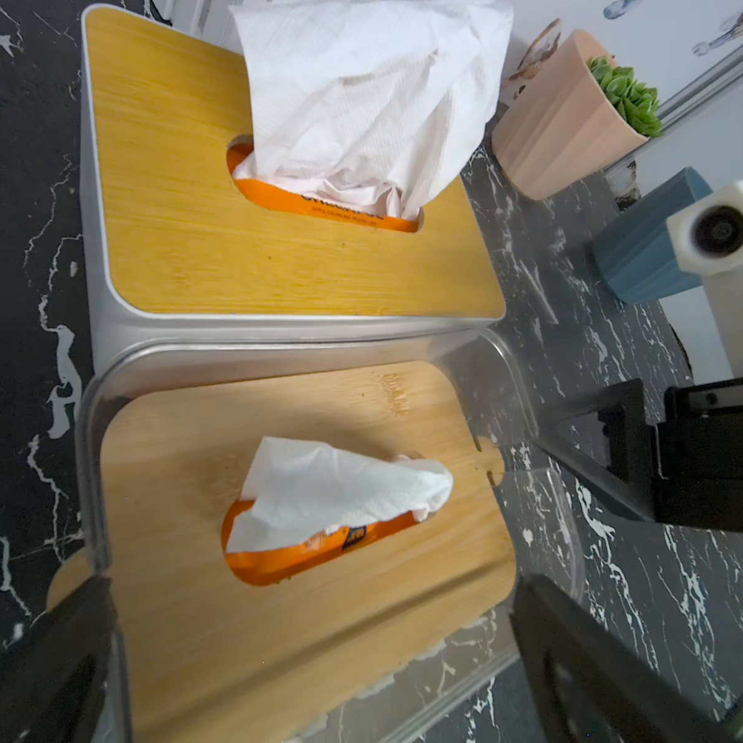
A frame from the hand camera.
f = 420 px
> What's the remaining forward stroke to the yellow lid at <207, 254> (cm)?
I'd say 8.7 cm.
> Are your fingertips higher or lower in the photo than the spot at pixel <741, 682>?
In the photo, the fingertips appear higher than the spot at pixel <741, 682>.
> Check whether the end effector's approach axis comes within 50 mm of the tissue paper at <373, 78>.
No.
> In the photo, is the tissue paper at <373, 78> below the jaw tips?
No.
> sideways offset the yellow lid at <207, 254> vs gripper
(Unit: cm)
My estimate is 4.0 cm to the left.
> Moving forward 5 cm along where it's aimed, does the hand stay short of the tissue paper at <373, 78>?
Yes.
